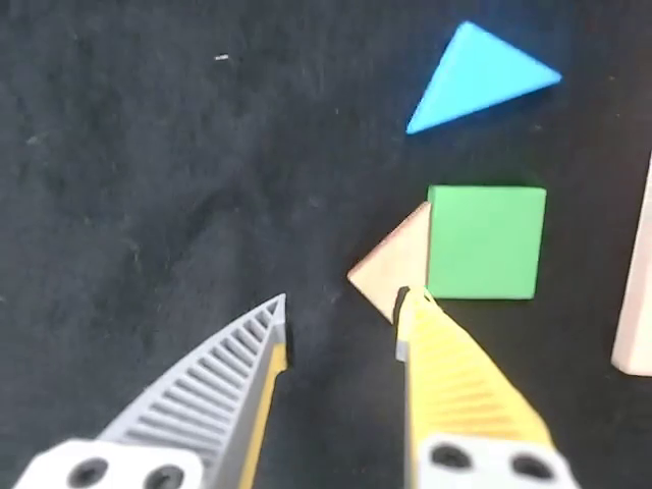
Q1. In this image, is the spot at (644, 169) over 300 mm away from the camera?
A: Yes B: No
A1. B: No

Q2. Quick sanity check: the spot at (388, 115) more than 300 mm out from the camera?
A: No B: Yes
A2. A: No

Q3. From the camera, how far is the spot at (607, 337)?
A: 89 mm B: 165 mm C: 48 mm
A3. B: 165 mm

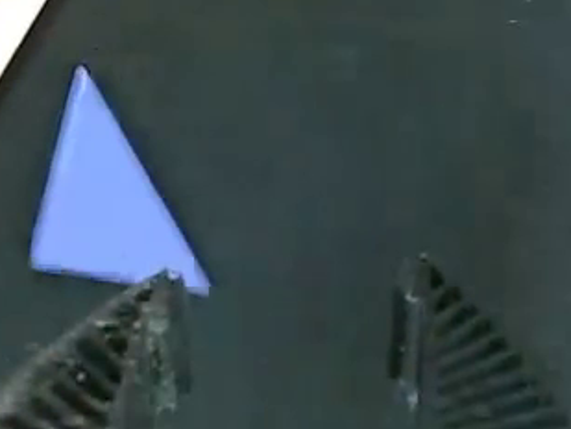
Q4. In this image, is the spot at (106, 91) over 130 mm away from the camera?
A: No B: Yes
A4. B: Yes

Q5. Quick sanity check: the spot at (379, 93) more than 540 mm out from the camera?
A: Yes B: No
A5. B: No

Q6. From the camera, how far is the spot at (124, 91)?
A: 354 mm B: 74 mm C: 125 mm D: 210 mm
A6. D: 210 mm

